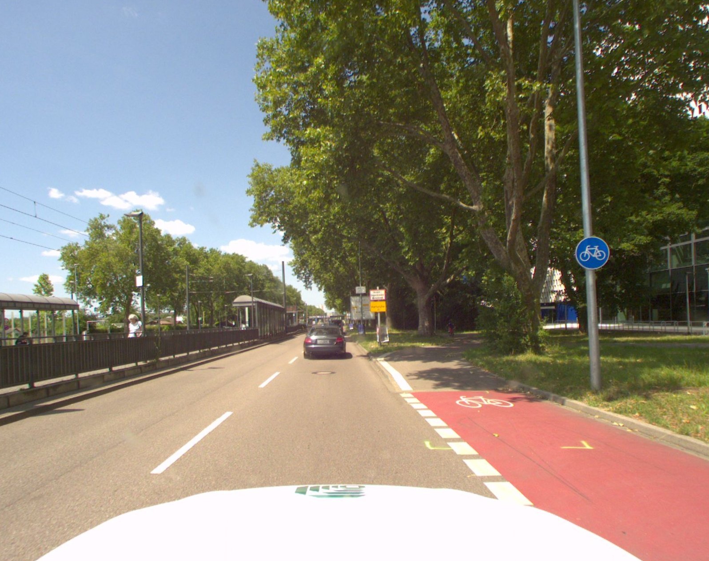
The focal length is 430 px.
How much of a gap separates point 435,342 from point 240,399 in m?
21.3

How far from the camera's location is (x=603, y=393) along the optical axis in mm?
7652

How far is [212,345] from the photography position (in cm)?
1935

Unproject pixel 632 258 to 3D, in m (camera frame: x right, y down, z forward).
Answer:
(19.85, -1.39, 32.95)

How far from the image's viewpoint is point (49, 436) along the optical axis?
5.44 metres

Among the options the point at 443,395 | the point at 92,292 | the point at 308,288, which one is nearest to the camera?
the point at 443,395

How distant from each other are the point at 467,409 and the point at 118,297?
191 ft

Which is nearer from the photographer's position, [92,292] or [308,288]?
[92,292]

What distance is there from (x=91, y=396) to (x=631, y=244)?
30.0 m

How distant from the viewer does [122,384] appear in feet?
31.8

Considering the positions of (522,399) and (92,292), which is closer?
(522,399)

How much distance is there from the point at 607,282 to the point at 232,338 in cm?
2920

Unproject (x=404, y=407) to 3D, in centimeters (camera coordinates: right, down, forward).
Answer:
(87, 228, 769)

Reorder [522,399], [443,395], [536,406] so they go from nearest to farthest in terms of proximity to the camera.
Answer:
1. [536,406]
2. [522,399]
3. [443,395]

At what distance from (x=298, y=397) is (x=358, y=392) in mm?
1586

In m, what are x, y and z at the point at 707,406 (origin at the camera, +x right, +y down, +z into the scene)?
(4.74, 1.70, 6.05)

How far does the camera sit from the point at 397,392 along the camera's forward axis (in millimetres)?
9531

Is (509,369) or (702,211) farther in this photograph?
(702,211)

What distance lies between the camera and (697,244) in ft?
130

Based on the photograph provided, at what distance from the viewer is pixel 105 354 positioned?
10280 mm

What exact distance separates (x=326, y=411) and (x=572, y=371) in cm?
639

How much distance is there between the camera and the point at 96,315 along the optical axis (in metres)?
60.9

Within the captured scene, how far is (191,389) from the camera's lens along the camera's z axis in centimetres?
980
